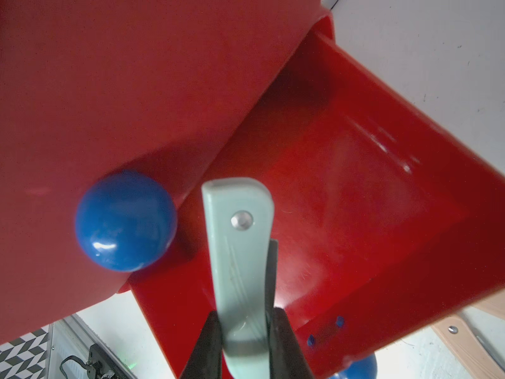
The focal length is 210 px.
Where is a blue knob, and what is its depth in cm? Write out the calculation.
Pixel: (126, 223)
Opposite edges: (91, 187), (160, 256)
Size in the image = sqrt((160 - 91)^2 + (256 - 187)^2) = 98 px
Actual size ≈ 3.1 cm
Distance = focal length * actual size / size in the image = 210 * 3.1 / 98 = 6.6 cm
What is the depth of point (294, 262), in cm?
18.1
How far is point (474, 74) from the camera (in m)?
0.167
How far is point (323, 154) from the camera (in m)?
0.164
